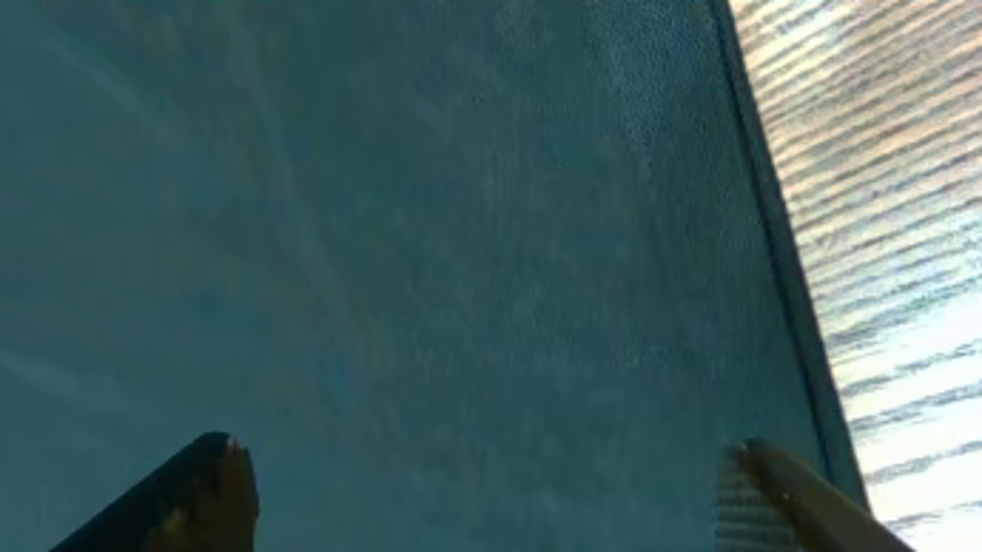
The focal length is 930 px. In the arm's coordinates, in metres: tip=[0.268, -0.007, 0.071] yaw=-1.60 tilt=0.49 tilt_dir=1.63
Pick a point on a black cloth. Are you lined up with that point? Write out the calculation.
Black cloth: pixel (149, 66)
Where the gripper would land: (709, 159)
Error right in the image ≈ -0.138 m
Error up in the image ≈ -0.011 m, ignoring height (the point only appears above the landing spot because of the viewpoint)
Image right, in the arm's axes = (cos(yaw), sin(yaw)) = (cos(-1.60), sin(-1.60)) = (-0.029, -1.000)
Image up, in the arm's axes = (-sin(yaw), cos(yaw)) = (1.000, -0.029)
Move = error right * image right + error up * image up = -0.138 * (-0.029, -1.000) + (-0.011) * (1.000, -0.029) = (-0.007, 0.138) m
Target = tip + move = (0.268, -0.007) + (-0.007, 0.138) = (0.261, 0.131) m
Length of the move = sqrt((-0.007)^2 + 0.138^2) = 0.138 m
Lined up (within 0.02 m)? 0.138 >= 0.02, so no
